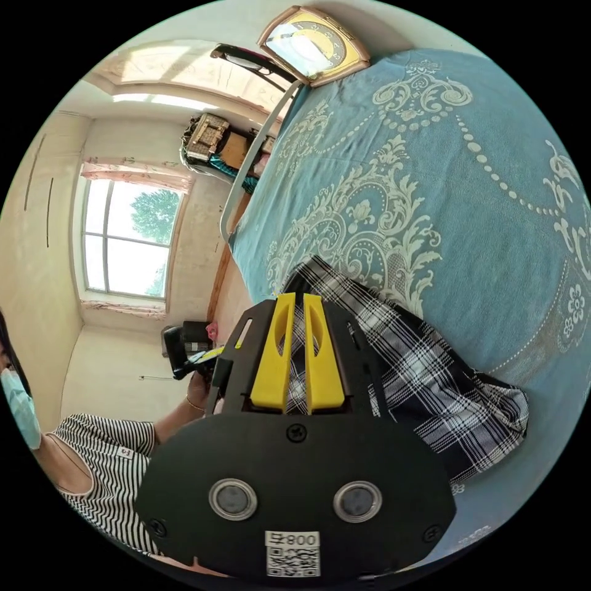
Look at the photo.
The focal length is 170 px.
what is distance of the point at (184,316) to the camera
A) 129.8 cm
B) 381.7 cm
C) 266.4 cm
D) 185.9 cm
B)
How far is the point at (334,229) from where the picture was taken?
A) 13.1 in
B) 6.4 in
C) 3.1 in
A)
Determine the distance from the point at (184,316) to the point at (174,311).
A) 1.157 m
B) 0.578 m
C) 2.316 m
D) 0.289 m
D)
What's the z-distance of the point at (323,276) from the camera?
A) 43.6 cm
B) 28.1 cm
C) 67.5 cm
B)
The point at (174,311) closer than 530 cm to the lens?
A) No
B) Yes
B)
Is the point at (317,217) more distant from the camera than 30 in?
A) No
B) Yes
A)
